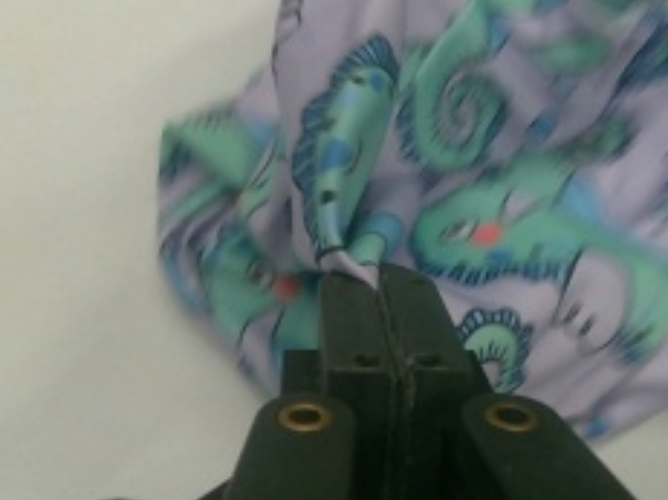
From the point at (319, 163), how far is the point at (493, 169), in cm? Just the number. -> 8.4
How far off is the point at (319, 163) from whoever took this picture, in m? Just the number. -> 0.134
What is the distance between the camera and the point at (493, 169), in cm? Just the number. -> 19.9
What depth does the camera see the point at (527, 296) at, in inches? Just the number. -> 6.9
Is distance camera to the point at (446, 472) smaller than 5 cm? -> nope
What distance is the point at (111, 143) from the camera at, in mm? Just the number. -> 224
